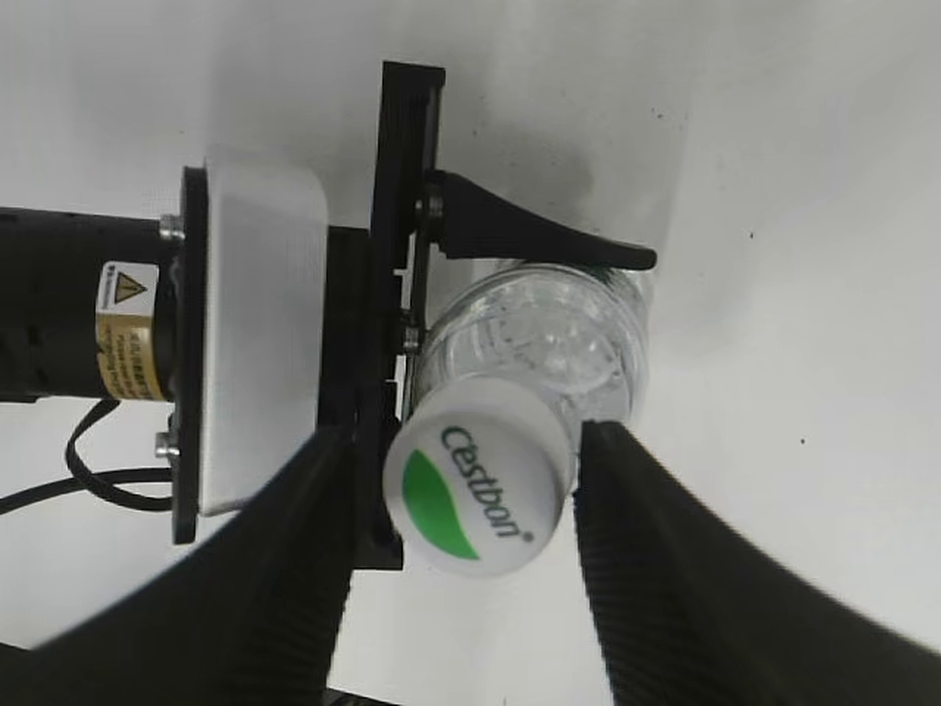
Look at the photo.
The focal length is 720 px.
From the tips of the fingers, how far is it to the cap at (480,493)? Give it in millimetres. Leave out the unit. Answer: 6
